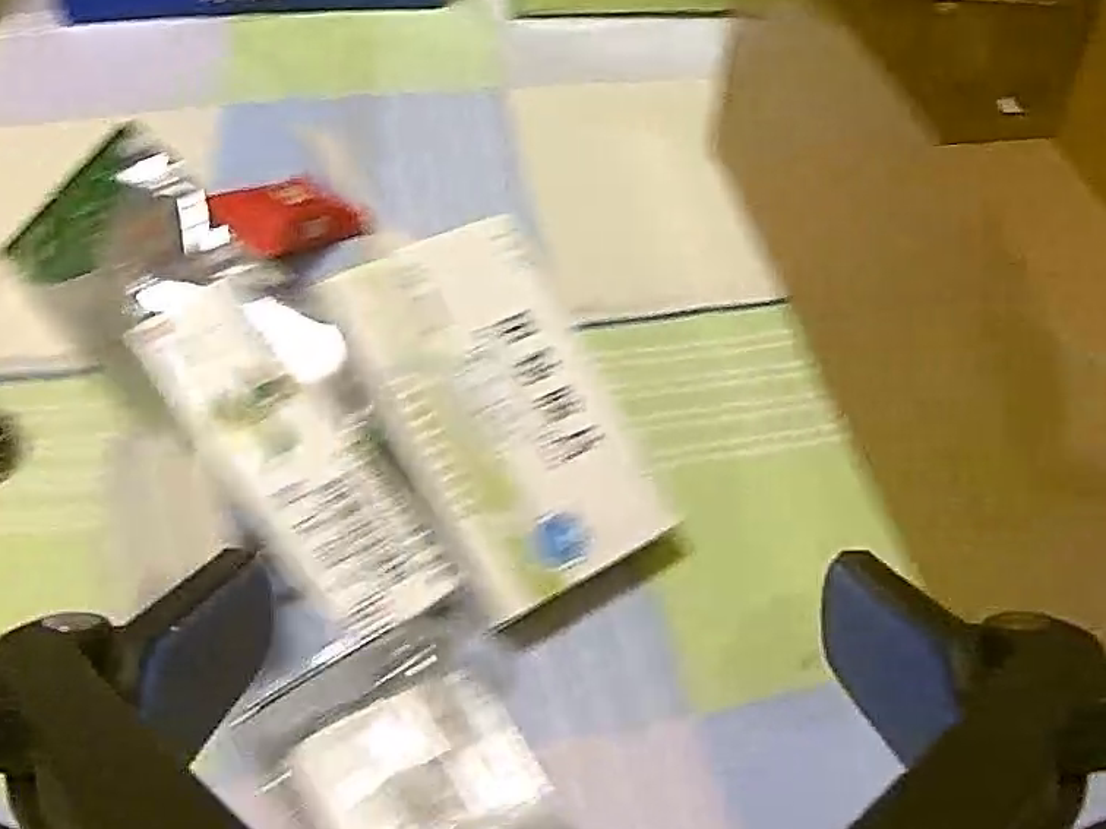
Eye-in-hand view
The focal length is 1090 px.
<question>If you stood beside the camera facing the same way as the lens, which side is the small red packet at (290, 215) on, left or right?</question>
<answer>Left</answer>
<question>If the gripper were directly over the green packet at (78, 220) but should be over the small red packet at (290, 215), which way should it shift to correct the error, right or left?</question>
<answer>Right</answer>
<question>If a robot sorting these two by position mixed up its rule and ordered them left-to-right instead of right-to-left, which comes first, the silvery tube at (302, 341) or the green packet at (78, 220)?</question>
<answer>The green packet</answer>
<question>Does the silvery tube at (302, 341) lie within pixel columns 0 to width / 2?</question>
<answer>Yes</answer>
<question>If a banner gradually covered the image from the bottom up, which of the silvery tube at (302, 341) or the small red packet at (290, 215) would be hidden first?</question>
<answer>The silvery tube</answer>
